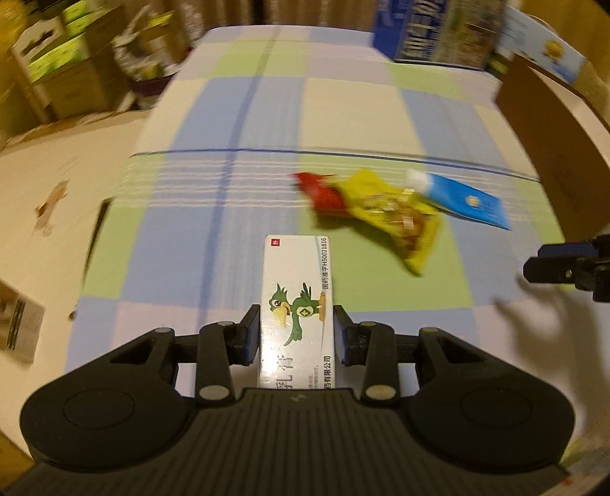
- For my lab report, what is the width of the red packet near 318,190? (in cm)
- around 2.2 centimetres
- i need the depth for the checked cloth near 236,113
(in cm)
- around 32.2 centimetres
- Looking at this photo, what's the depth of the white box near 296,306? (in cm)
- around 14.4 centimetres
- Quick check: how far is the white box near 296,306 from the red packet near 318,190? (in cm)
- around 11.4 centimetres
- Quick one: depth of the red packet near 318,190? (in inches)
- around 9.0 inches
